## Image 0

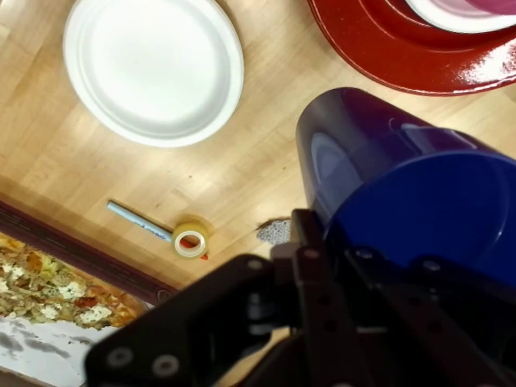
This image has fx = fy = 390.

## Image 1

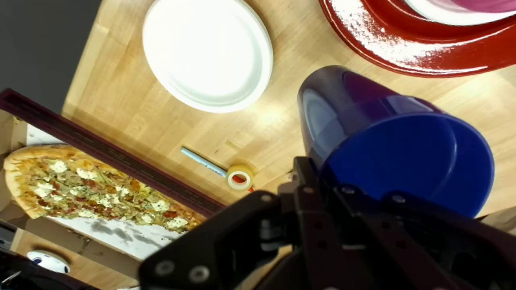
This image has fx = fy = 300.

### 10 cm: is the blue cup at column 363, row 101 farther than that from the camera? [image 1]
yes

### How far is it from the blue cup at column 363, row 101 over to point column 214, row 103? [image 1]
25.3 cm

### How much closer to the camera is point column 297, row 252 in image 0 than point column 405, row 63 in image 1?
16.7 cm

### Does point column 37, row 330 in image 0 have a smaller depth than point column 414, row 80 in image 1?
no

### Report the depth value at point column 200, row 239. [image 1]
9.5 cm

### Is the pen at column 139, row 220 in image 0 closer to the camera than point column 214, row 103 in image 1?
no

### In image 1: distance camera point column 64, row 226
78.7 cm

